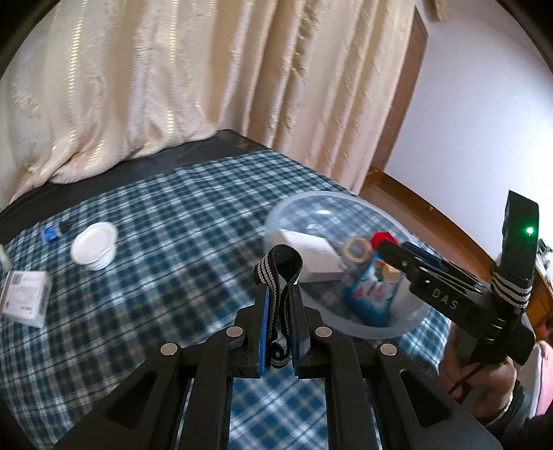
### Can you tell how far the point at column 304, row 330 is from the camera?
Options: 0.04 m | 0.08 m
0.08 m

### Could you tell me how far apart the point at column 400, row 124 and the point at column 179, row 266 really are?
Options: 1.74 m | 1.22 m | 2.47 m
2.47 m

### In this picture, how far from the camera is the point at column 400, row 124?
Options: 3.06 m | 1.80 m | 1.06 m | 5.21 m
1.80 m

